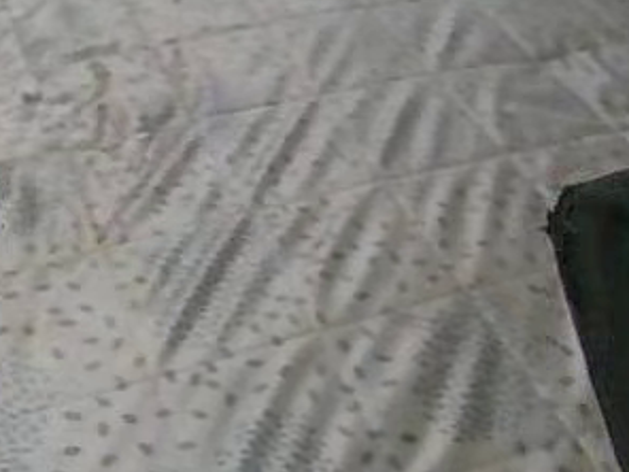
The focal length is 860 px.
From the lens, the spot at pixel (52, 98) is about 602 mm away.
When the spot at pixel (287, 79) and the spot at pixel (389, 285) are compared by camera distance, the farther is the spot at pixel (287, 79).
Judging by eye, the spot at pixel (487, 317) is 516 mm from the camera.
In the comparison between the spot at pixel (341, 456) and the spot at pixel (474, 66), the closer to the camera is the spot at pixel (341, 456).
